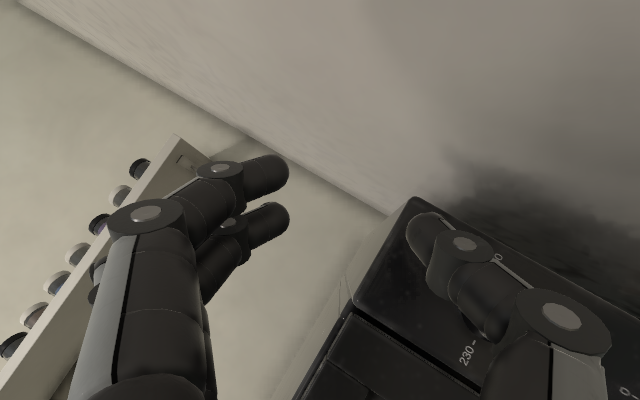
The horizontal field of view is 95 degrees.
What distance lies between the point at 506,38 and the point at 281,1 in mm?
122

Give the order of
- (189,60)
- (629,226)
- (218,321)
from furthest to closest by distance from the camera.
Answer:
(218,321), (189,60), (629,226)

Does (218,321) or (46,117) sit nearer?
(218,321)

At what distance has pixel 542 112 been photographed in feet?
0.457

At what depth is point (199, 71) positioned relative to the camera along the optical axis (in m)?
0.384

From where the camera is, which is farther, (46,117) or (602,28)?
(46,117)

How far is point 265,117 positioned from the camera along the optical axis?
40.4 centimetres

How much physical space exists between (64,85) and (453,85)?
80.4 centimetres

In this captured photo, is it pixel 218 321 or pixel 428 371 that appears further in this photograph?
pixel 218 321

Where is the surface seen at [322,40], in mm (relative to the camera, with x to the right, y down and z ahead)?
(2, -99, 183)

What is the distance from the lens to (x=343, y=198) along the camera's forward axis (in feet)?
1.790

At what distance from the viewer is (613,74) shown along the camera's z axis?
0.107m

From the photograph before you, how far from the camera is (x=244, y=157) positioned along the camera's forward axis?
575 mm

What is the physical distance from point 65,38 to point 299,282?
2.444 ft

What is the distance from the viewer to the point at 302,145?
0.427 meters

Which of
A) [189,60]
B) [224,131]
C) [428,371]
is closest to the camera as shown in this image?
[428,371]

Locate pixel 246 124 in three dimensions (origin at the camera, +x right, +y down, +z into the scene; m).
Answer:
(-0.126, -0.129, 0.507)

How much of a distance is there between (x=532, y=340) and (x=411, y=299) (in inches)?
3.89

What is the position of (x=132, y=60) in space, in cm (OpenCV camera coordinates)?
(-35.3, -26.3, 55.8)

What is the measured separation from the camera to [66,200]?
22.99 inches

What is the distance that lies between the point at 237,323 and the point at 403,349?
42.3 centimetres

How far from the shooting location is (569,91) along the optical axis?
12.2 cm

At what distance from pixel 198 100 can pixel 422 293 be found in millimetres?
531
